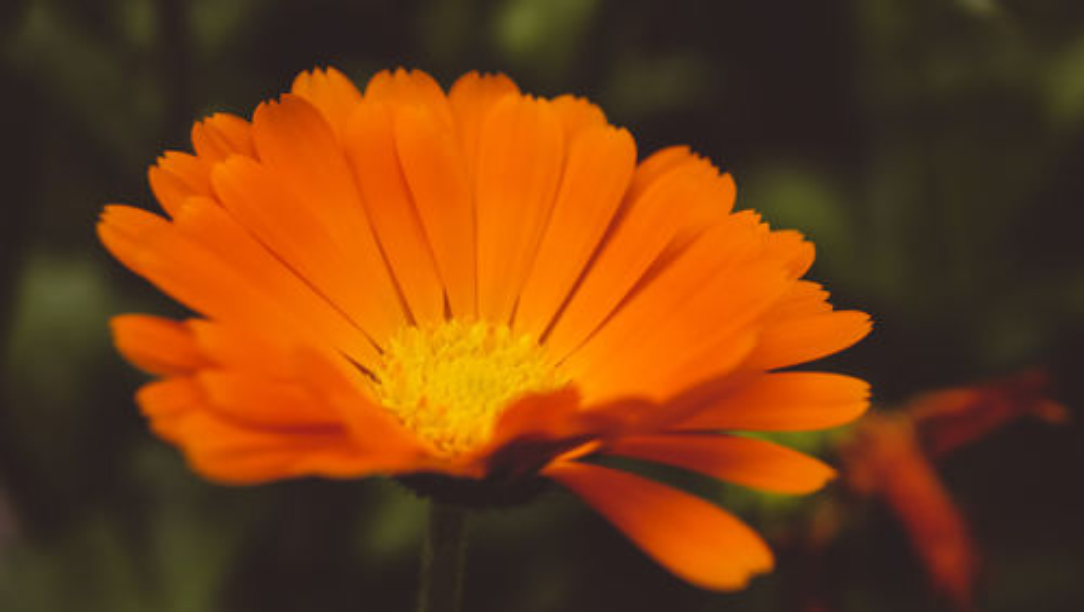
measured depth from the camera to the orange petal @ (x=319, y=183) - 163 millimetres.
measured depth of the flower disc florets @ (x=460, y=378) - 180 millimetres.
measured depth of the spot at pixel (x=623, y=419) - 134 millimetres.
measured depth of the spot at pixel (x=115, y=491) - 241 millimetres.
